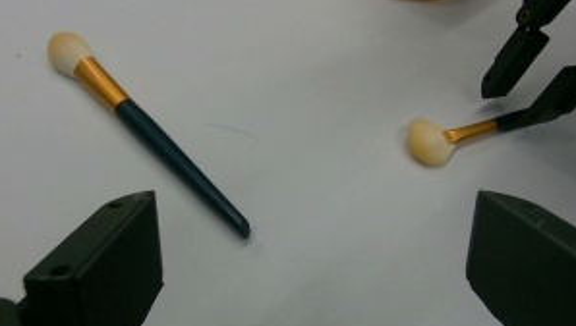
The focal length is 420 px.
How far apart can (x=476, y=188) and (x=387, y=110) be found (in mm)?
69

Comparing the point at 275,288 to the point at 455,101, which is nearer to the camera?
the point at 275,288

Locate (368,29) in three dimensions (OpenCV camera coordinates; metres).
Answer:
(0.059, -0.098, 0.316)

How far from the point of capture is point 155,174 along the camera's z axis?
0.21m

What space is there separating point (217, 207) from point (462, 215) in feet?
0.40

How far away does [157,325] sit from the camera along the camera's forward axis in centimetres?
16.0

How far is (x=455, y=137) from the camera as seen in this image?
233mm

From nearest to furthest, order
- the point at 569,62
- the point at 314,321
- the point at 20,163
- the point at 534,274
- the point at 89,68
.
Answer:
1. the point at 534,274
2. the point at 314,321
3. the point at 20,163
4. the point at 89,68
5. the point at 569,62

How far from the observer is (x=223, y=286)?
0.17 meters

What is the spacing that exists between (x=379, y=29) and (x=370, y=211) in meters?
0.17

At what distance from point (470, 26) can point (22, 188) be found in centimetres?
32.5

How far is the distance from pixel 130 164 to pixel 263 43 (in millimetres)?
132

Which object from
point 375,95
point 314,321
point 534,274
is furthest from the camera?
point 375,95

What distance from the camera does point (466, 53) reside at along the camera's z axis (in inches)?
12.11

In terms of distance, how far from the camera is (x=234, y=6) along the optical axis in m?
0.32

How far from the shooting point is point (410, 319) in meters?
0.17

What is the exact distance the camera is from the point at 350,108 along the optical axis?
0.838 ft

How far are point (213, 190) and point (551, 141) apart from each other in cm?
20.3

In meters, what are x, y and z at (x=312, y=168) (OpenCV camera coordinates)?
(0.013, 0.003, 0.221)

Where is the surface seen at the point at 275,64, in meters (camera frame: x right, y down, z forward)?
(-0.008, -0.064, 0.278)

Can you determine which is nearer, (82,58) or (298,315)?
(298,315)

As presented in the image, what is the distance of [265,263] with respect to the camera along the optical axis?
182mm
